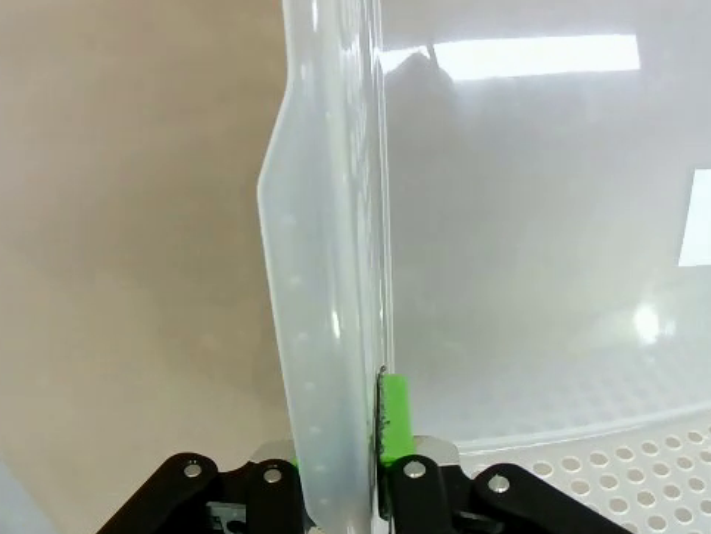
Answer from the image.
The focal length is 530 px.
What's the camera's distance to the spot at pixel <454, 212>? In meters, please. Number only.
0.172
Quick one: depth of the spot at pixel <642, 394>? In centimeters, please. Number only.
20.3
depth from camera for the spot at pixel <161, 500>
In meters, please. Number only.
0.092
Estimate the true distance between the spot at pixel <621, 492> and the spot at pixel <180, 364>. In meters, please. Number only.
0.177
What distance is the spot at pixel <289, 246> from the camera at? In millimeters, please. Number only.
87
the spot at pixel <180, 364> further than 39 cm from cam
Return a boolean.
false
